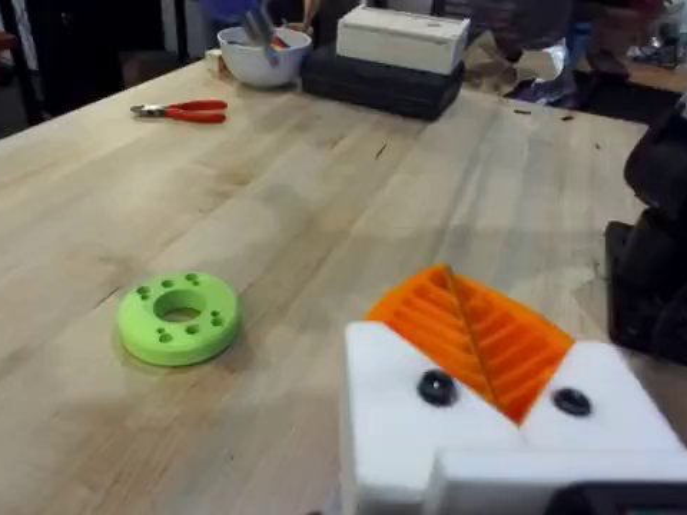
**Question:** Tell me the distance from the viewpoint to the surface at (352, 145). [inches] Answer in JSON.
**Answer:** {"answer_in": 27.7}

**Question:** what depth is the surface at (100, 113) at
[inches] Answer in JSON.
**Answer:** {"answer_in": 28.2}

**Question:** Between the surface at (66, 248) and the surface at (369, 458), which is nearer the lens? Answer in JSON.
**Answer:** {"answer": "surface at (369, 458)"}

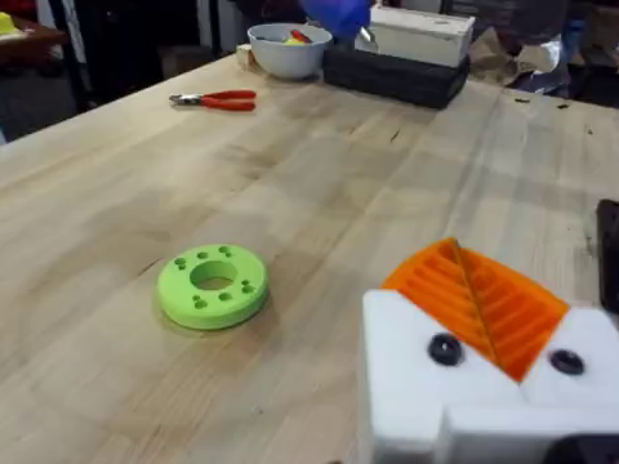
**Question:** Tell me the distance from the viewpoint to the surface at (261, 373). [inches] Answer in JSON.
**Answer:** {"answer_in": 13.4}

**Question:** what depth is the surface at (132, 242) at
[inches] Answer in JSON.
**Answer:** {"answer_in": 18.1}

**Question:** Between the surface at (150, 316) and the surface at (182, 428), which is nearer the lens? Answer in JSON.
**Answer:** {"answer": "surface at (182, 428)"}

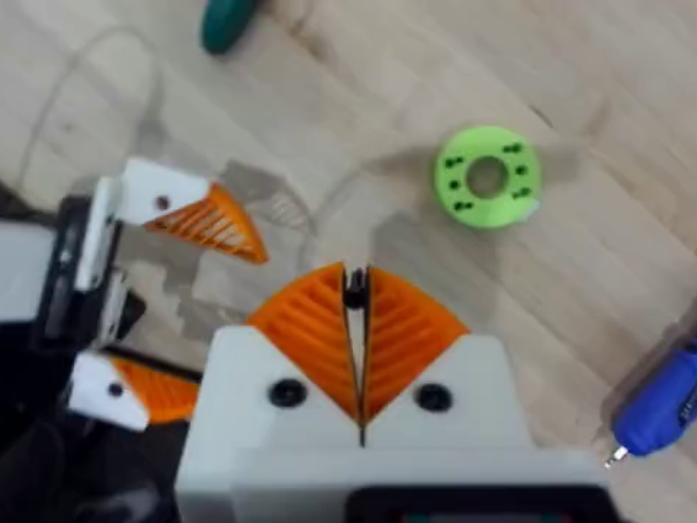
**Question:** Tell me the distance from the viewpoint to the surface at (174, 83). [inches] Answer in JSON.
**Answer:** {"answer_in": 18.9}

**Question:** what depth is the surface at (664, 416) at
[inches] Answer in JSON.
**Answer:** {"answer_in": 17.9}

